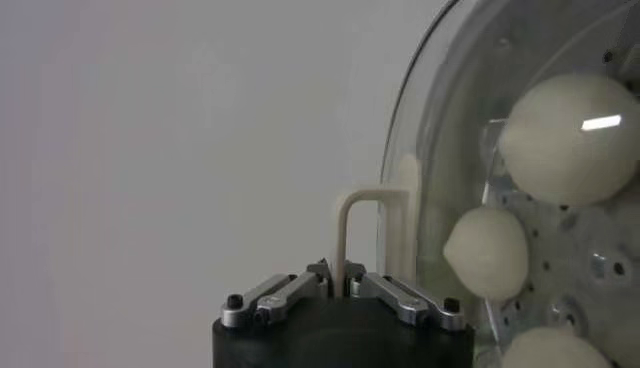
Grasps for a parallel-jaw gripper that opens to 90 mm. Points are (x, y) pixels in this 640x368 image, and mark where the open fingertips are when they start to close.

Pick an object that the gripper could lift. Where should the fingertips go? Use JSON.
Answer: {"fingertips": [[481, 200], [492, 307]]}

